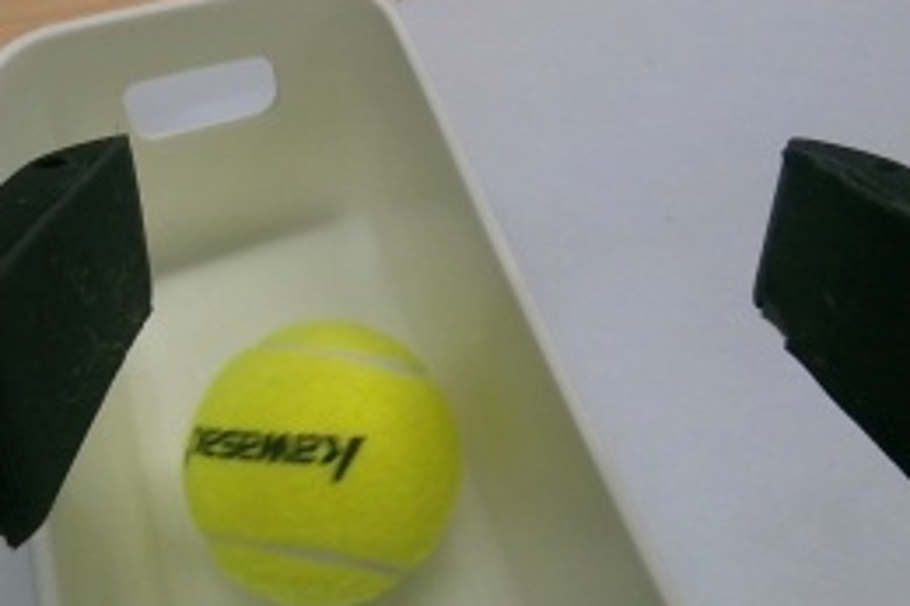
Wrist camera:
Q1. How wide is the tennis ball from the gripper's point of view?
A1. 2.2 in

